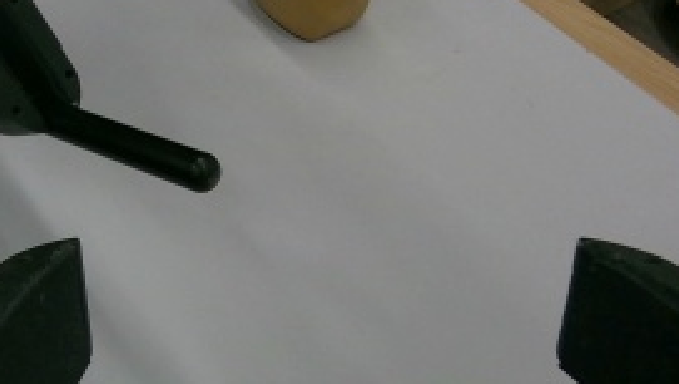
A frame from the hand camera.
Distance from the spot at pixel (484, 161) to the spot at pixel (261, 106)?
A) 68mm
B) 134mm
B) 134mm
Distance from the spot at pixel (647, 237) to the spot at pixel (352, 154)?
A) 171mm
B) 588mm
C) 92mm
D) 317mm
A) 171mm
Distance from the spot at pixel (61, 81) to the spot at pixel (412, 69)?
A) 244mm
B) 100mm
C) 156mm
A) 244mm
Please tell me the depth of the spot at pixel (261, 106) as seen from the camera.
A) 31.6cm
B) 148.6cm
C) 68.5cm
A) 31.6cm
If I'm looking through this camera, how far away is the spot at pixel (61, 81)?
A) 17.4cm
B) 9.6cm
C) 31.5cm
A) 17.4cm
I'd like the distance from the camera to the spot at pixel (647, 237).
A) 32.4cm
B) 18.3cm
A) 32.4cm
